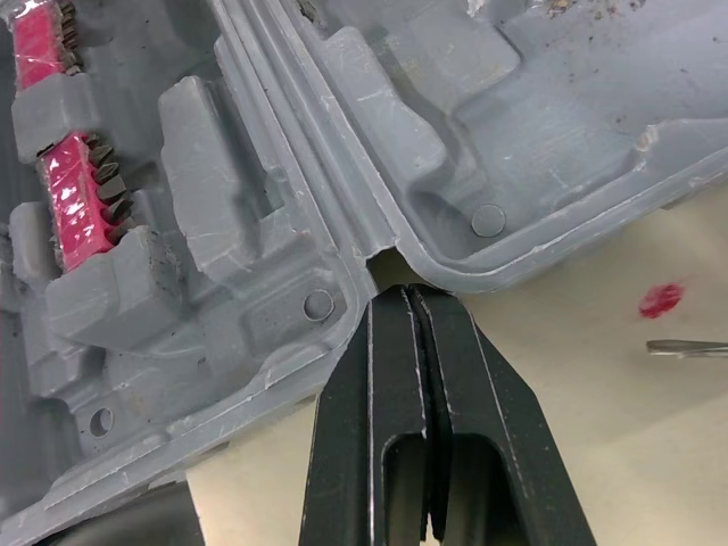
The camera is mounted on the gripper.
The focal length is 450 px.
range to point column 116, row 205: 132 millimeters.
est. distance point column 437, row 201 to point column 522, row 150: 25 millimeters.
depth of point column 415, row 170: 97 millimeters.
